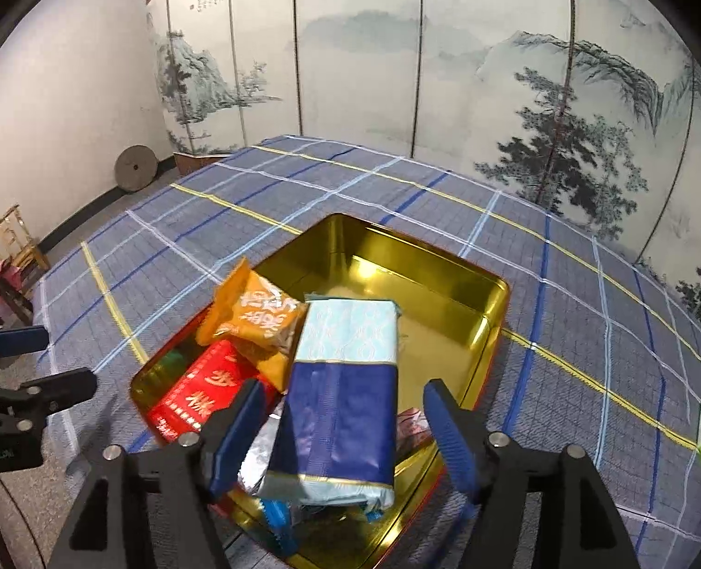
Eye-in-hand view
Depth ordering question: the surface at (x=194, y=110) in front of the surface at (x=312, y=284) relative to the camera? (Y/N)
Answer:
N.
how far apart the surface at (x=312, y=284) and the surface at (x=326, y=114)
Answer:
Roughly 1.045 m.
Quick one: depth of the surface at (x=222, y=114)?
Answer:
Roughly 1.311 m.
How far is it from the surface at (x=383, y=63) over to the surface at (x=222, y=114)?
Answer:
Roughly 1.008 m.
